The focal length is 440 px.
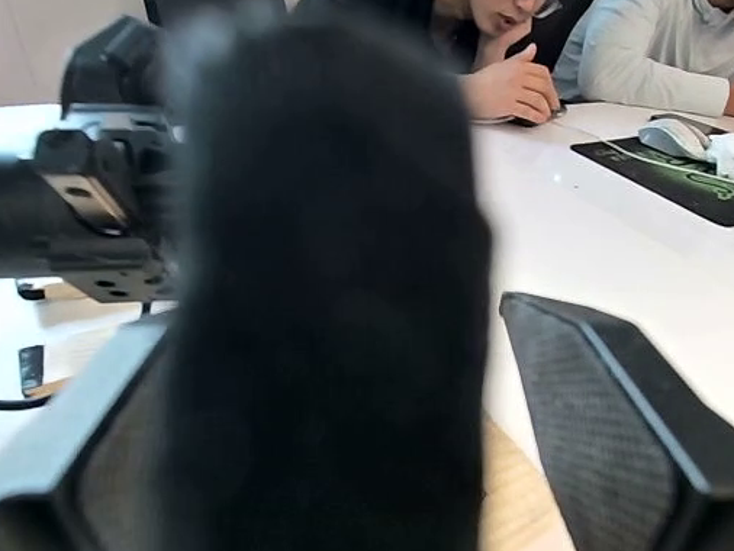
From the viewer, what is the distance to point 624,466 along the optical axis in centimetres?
6.1

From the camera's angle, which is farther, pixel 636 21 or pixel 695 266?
pixel 636 21

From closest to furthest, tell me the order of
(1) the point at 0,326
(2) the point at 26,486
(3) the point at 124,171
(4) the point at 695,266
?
(2) the point at 26,486
(3) the point at 124,171
(1) the point at 0,326
(4) the point at 695,266

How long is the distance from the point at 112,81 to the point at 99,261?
0.065 metres

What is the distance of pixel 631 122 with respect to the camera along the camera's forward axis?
0.798 m

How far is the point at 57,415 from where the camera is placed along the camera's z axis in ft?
0.180

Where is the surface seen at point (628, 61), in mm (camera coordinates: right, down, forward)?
(504, -411, 872)

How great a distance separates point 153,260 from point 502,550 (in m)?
0.198

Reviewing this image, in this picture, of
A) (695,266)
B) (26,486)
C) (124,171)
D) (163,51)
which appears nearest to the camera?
(26,486)

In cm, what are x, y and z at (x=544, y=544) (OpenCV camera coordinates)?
(8.4, 12.8, 20.7)

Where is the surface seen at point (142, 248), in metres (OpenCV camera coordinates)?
(-0.067, -0.008, 0.132)

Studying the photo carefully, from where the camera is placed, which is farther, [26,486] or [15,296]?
[15,296]

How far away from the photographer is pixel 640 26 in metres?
0.898

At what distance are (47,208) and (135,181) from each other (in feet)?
0.084

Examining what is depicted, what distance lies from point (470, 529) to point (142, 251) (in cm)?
11.4

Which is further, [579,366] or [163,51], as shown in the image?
[163,51]

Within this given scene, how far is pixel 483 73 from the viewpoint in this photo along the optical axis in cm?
71.1

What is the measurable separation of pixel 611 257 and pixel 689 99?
65.4cm

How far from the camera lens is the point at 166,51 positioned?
0.167 metres

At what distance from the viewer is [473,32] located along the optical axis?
0.882 m

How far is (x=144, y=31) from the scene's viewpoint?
160 mm

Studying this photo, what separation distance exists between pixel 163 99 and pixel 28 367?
183 mm

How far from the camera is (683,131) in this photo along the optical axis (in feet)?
2.218
